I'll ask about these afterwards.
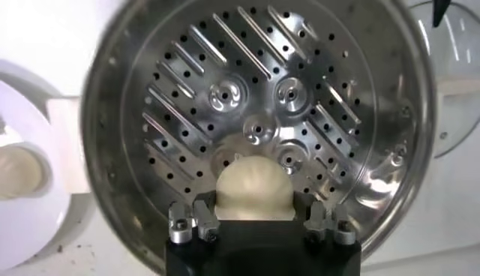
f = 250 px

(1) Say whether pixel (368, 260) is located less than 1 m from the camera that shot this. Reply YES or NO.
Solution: YES
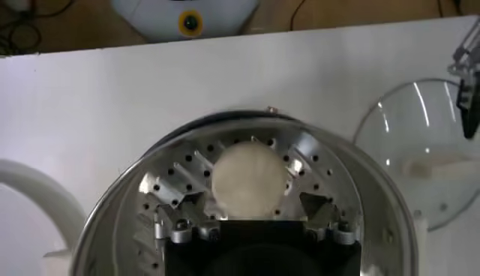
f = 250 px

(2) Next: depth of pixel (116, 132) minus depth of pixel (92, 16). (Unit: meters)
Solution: -0.512
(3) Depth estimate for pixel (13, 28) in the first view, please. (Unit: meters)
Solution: 0.335
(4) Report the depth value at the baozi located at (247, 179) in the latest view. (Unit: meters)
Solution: 0.219
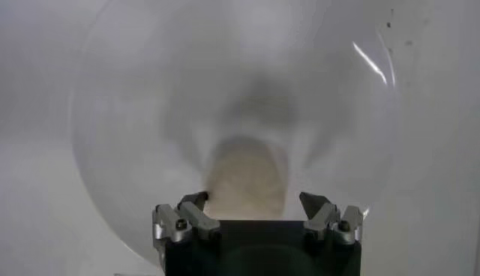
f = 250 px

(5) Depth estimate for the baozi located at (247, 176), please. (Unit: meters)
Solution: 0.252
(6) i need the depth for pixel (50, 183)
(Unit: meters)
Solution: 0.233
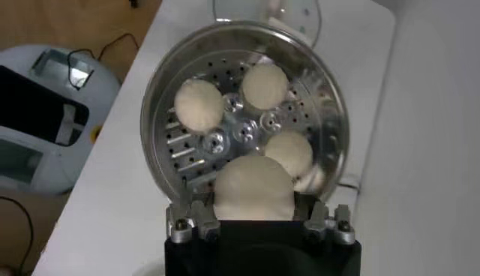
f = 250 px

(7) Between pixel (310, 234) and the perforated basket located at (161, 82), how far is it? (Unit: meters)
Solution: 0.289
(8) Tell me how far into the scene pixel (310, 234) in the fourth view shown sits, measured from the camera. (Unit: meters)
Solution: 0.147
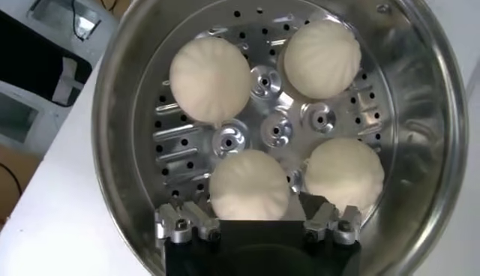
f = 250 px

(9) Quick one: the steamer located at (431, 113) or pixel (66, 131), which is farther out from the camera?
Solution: pixel (66, 131)
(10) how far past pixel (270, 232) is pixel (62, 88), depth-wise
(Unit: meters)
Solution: 0.641
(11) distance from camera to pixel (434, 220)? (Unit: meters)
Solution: 0.199
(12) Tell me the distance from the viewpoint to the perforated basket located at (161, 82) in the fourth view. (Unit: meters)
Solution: 0.348
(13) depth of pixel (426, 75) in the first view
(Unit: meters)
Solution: 0.209
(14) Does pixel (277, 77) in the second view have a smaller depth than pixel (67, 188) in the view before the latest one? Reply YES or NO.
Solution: YES
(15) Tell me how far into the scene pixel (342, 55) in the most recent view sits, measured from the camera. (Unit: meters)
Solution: 0.213
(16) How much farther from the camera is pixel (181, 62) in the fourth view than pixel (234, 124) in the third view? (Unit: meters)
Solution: 0.124
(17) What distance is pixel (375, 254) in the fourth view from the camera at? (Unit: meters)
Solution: 0.508
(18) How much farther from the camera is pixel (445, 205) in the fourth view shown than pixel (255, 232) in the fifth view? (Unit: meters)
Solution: 0.248
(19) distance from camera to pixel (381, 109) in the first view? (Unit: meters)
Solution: 0.271
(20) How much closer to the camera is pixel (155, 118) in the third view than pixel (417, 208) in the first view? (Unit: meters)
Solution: 0.269
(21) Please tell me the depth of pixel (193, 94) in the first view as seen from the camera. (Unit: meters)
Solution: 0.251
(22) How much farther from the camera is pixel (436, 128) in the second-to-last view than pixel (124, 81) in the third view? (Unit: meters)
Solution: 0.239
